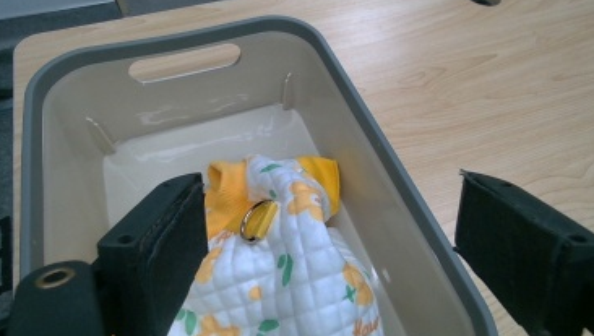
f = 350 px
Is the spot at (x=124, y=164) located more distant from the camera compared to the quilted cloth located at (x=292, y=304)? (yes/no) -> yes
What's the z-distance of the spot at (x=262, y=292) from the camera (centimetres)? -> 16.9
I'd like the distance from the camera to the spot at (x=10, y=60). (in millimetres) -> 1149
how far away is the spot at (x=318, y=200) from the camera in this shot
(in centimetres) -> 17.7
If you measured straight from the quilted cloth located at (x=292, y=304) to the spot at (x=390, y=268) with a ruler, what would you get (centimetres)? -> 9.9
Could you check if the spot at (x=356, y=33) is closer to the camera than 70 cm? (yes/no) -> yes
